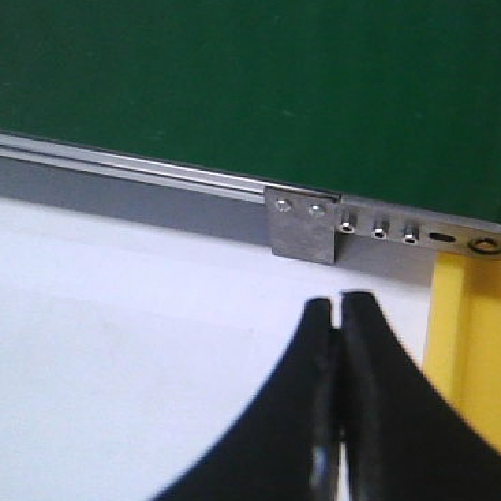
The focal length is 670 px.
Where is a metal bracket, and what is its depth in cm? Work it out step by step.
Pixel: (301, 217)
Endpoints: (267, 224), (333, 227)
Size in pixels = √((333 - 267)² + (227 - 224)²) = 66 px
True size ≈ 3.3 cm
Depth = focal length × true size / size in pixels = 670 × 3.3 / 66 = 33.5 cm
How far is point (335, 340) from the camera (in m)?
0.095
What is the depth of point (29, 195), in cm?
37.2
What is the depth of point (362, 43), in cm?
34.3
